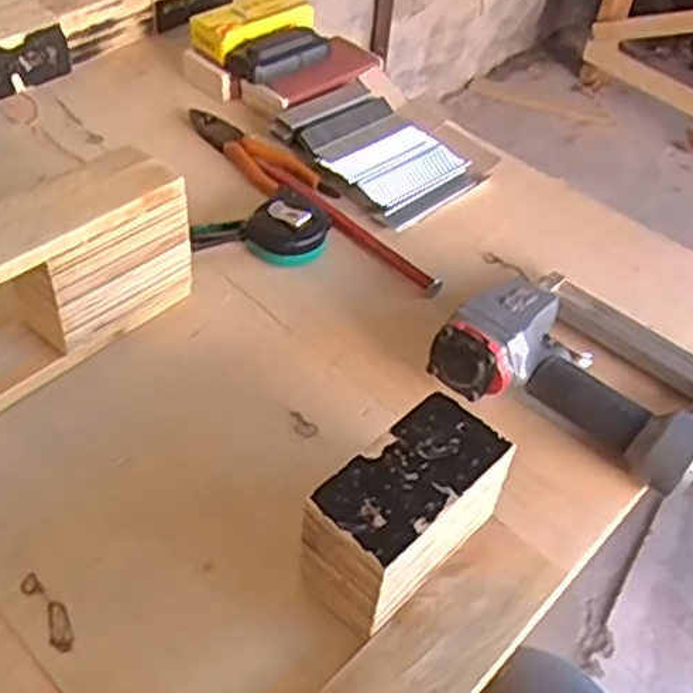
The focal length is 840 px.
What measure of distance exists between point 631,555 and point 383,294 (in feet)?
2.422

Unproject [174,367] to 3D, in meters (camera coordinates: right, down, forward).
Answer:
(-0.130, 0.016, 0.630)

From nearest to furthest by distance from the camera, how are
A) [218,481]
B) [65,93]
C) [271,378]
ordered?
[218,481], [271,378], [65,93]

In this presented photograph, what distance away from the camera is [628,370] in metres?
0.654

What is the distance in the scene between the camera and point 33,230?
548mm

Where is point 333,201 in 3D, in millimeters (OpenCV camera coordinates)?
(-12, -134, 769)

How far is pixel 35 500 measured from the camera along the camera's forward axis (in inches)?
21.17

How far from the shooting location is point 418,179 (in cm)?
77.7

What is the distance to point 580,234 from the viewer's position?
76.8 cm

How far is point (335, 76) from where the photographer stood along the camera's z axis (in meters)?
0.872

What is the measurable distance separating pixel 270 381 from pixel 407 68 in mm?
1278

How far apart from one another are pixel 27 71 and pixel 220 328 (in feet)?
1.294

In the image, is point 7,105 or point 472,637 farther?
point 7,105

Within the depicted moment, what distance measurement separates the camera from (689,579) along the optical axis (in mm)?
1211

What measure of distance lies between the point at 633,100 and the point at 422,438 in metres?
1.608

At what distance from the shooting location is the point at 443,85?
6.201ft

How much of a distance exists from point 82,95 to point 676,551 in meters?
1.015

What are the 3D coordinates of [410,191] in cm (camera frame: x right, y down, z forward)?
(5.8, -14.1, 76.0)

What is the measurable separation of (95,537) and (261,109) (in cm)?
49.7

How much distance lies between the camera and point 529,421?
61.0 cm

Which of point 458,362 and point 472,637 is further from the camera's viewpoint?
point 458,362

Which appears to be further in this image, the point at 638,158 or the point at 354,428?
the point at 638,158

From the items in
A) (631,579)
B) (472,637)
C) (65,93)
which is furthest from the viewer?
(631,579)
